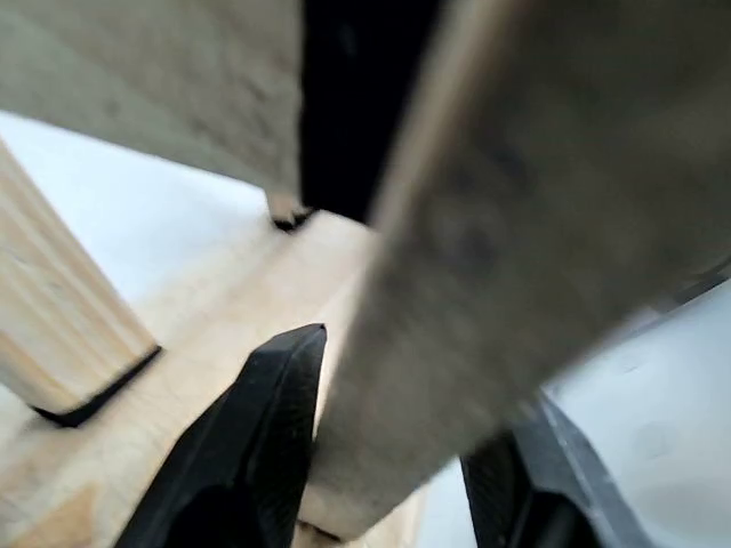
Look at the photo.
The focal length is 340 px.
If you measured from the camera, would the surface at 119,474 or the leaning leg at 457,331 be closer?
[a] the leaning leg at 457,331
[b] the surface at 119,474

a

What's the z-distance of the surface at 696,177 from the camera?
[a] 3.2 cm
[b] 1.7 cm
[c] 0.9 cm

a

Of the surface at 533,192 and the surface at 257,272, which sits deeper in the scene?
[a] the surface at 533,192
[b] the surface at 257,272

b

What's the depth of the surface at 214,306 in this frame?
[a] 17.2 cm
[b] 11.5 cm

a

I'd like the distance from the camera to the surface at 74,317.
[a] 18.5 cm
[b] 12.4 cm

b

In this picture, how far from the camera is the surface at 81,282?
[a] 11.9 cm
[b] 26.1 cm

a

